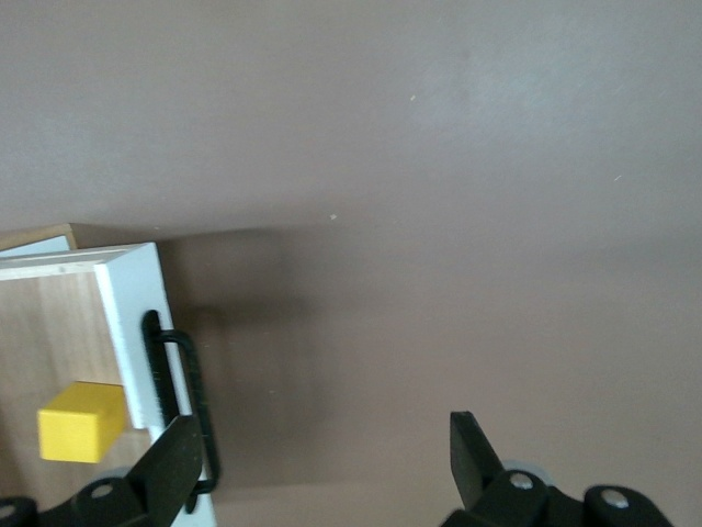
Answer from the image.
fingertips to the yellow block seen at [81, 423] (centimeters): 32.6
